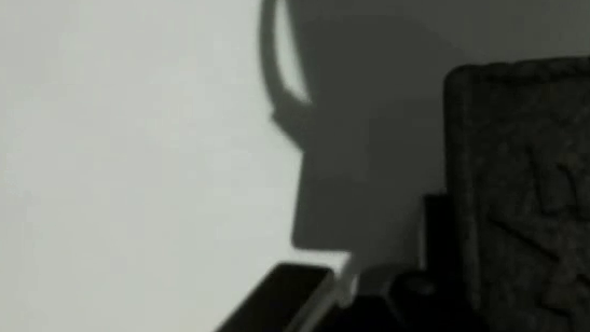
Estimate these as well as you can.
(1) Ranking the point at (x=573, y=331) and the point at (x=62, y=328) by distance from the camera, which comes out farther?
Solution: Farther: the point at (x=62, y=328)
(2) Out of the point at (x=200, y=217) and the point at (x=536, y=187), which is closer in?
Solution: The point at (x=536, y=187).
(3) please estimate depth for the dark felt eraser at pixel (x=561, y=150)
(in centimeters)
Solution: Somewhere near 15.7 centimeters.
